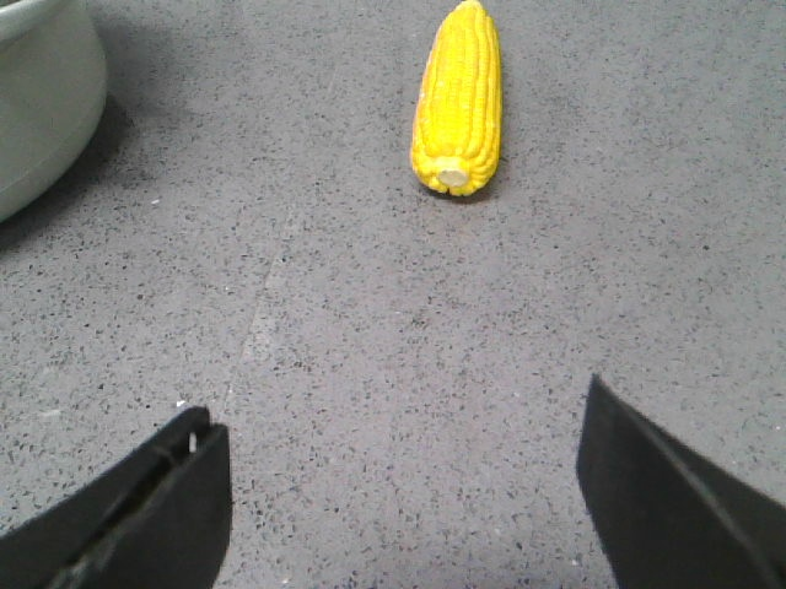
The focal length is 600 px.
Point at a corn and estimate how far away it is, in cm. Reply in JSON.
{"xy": [457, 125], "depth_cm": 34.0}
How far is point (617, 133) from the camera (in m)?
0.399
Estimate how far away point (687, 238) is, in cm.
34.5
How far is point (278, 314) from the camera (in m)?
0.313
